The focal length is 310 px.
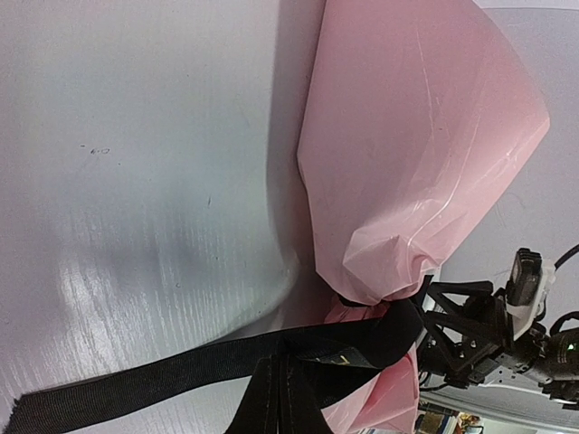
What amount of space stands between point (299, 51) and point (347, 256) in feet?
0.423

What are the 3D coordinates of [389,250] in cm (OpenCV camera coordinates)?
(5.5, 2.0, 15.1)

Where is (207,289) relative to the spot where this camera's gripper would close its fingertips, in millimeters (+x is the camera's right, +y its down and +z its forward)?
(-37, -13, 52)

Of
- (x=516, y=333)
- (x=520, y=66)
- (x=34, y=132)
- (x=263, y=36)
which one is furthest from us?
(x=516, y=333)

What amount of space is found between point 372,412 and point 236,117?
23.6cm

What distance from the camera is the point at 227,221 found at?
0.496 ft

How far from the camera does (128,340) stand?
0.372ft

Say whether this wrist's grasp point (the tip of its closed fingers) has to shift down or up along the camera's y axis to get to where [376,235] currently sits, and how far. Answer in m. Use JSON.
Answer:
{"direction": "up", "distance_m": 0.040}

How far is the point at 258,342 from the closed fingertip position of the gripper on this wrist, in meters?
0.081

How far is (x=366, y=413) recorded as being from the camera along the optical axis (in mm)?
204

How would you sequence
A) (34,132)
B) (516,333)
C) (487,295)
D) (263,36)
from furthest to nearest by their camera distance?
(487,295) > (516,333) > (263,36) > (34,132)

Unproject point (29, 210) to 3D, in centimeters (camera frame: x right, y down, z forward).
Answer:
(-8.5, 0.0, 8.0)

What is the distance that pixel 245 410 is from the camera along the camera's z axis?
0.203 ft

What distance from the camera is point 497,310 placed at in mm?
268

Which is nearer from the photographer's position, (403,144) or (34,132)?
(34,132)

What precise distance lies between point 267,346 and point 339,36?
0.618ft

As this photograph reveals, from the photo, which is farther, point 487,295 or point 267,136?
point 487,295

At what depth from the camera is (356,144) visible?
5.70 inches

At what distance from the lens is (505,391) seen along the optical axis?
0.580 meters

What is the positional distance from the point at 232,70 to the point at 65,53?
80mm

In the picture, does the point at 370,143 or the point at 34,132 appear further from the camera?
the point at 370,143

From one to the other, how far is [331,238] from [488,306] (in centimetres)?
26.2

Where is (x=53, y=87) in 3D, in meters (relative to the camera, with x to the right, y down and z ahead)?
(-0.078, -0.043, 0.080)

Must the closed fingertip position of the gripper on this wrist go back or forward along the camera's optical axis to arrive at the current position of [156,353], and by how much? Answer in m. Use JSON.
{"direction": "forward", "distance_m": 0.031}

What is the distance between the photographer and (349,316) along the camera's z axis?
0.650ft

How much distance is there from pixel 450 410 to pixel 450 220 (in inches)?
36.42

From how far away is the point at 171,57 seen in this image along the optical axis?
11.4 cm
